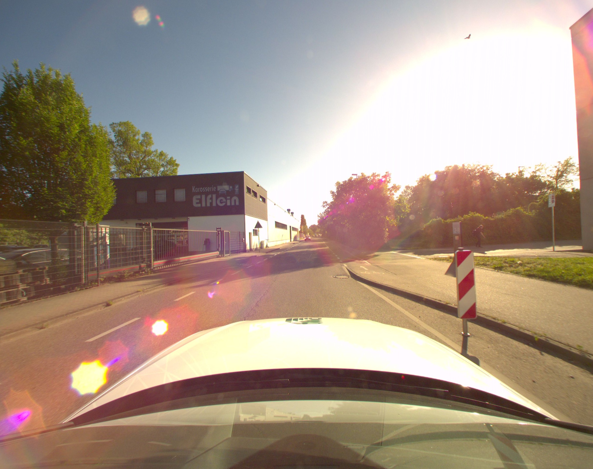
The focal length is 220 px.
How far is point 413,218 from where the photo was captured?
211 feet

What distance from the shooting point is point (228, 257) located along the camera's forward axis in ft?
57.2

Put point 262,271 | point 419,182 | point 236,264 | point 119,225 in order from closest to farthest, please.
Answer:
point 119,225 → point 262,271 → point 236,264 → point 419,182

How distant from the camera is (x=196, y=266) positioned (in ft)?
40.6

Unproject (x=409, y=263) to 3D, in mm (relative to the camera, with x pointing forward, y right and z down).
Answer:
(11206, 5488, 1510)

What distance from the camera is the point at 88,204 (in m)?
7.08

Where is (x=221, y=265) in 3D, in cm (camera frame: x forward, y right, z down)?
(1334, -474, 191)

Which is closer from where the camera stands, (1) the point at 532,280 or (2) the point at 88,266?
(1) the point at 532,280

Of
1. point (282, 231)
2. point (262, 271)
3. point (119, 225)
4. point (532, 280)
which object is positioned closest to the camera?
point (532, 280)

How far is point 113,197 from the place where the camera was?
8.35m

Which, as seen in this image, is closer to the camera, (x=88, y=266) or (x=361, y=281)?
(x=361, y=281)

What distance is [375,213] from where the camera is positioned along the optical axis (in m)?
22.1

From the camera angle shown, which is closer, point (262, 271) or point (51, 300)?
point (51, 300)

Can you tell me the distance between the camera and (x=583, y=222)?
36.5 ft

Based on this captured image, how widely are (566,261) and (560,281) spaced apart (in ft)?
7.47

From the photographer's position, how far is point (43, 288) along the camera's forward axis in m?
6.45

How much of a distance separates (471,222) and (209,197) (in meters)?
25.3

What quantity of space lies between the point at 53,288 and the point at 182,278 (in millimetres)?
3551

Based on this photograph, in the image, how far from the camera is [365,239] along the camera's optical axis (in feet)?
74.0

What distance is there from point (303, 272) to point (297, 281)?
1834 mm

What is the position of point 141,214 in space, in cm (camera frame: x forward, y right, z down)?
(2353, -1683, -198)

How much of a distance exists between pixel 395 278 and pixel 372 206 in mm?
15318

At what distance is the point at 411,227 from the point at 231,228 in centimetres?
6576
